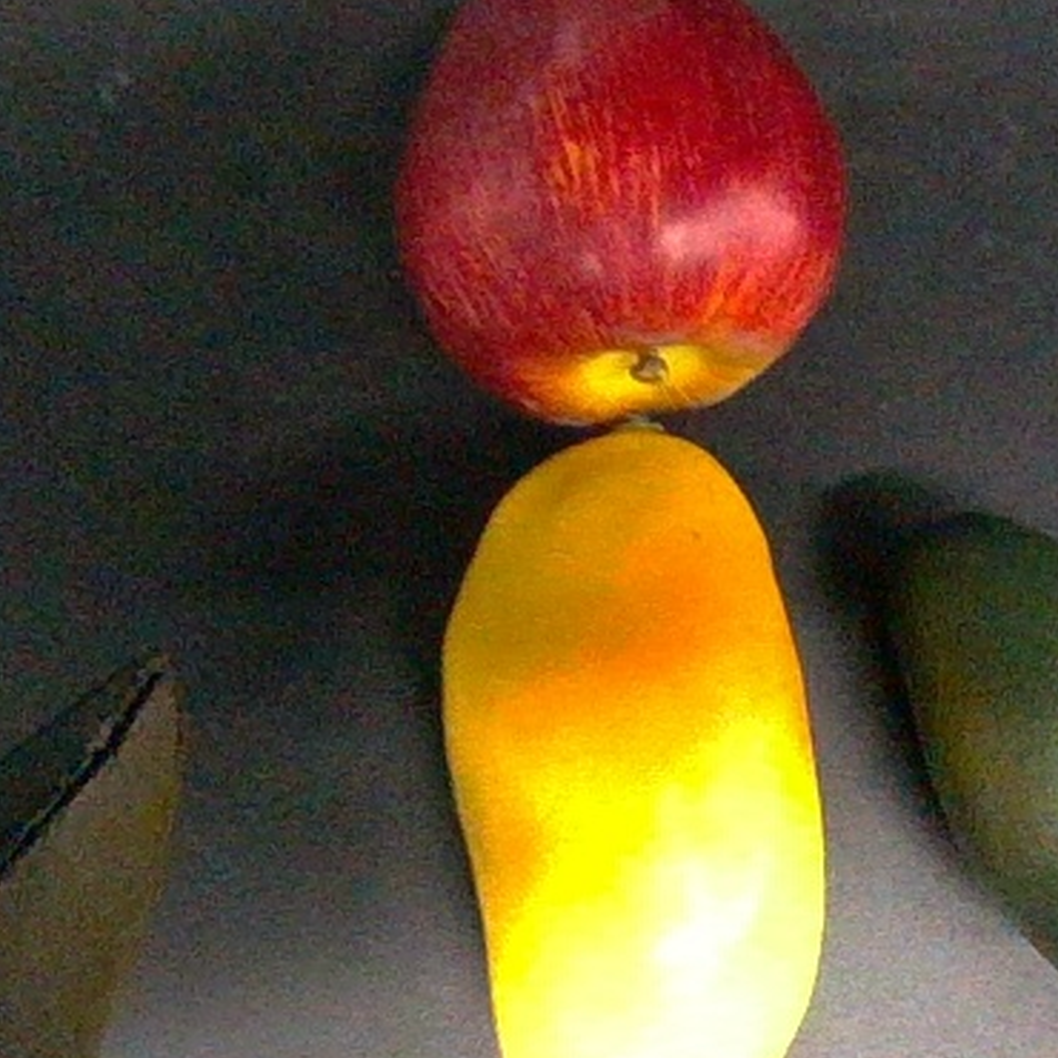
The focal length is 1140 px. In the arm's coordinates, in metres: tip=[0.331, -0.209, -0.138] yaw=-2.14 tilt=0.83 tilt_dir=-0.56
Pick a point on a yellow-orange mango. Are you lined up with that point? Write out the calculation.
Yellow-orange mango: at (636, 784)
Spot straight below the gripper: (587, 718)
Error right in the image ≈ 0.007 m
Error up in the image ≈ -0.009 m
Image right, in the arm's axes = (cos(yaw), sin(yaw)) = (cos(-2.14), sin(-2.14)) = (-0.539, -0.842)
Image up, in the arm's axes = (-sin(yaw), cos(yaw)) = (0.842, -0.539)
Move = error right * image right + error up * image up = 0.007 * (-0.539, -0.842) + (-0.009) * (0.842, -0.539) = (-0.011, -0.001) m
Target = tip + move = (0.331, -0.209) + (-0.011, -0.001) = (0.320, -0.210) m
Length of the move = sqrt((-0.011)^2 + (-0.001)^2) = 0.011 m
Lined up (within 0.02 m)? 0.011 < 0.02, so yes
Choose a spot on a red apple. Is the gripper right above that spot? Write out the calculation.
Red apple: at (619, 181)
Spot straight below the gripper: (587, 718)
Error right in the image ≈ 0.003 m
Error up in the image ≈ 0.077 m
Image right, in the arm's axes = (cos(yaw), sin(yaw)) = (cos(-2.14), sin(-2.14)) = (-0.539, -0.842)
Image up, in the arm's axes = (-sin(yaw), cos(yaw)) = (0.842, -0.539)
Move = error right * image right + error up * image up = 0.003 * (-0.539, -0.842) + 0.077 * (0.842, -0.539) = (0.063, -0.044) m
Target = tip + move = (0.331, -0.209) + (0.063, -0.044) = (0.394, -0.253) m
Length of the move = sqrt(0.063^2 + (-0.044)^2) = 0.077 m
Lined up (within 0.02 m)? 0.077 >= 0.02, so no
